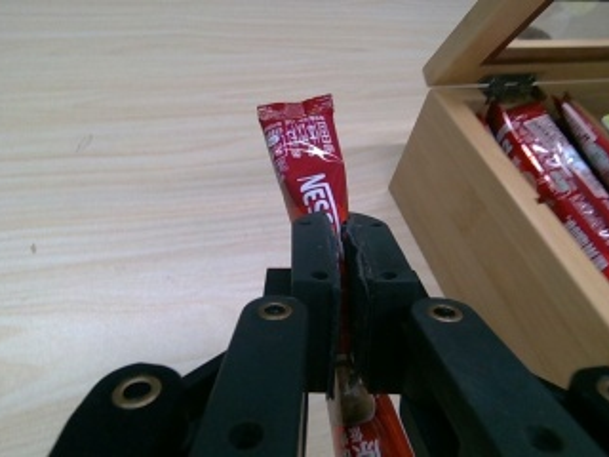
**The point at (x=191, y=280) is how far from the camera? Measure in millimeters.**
207 mm

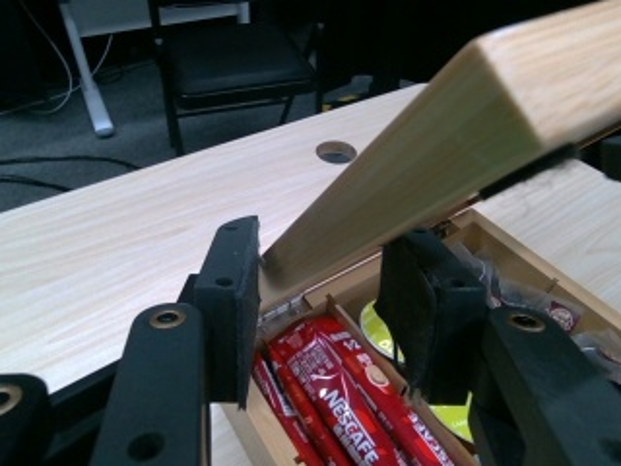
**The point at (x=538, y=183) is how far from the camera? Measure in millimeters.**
489 mm

